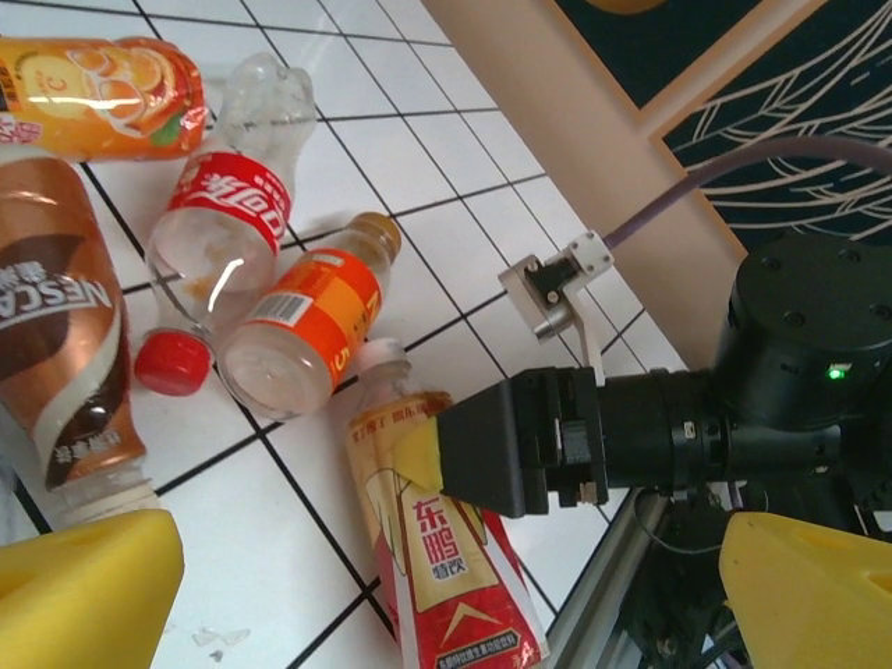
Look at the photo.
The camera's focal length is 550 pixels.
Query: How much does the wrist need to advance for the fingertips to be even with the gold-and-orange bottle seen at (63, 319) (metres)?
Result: 0.120
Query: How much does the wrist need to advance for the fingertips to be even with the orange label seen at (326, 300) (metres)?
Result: 0.192
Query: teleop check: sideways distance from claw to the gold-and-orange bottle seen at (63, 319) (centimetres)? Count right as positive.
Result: -14.7
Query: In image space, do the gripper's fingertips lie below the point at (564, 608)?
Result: no
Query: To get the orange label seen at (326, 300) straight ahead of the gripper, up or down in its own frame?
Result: down
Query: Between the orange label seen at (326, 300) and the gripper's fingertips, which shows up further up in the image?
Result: the orange label seen at (326, 300)
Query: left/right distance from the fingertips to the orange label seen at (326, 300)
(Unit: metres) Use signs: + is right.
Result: -0.062
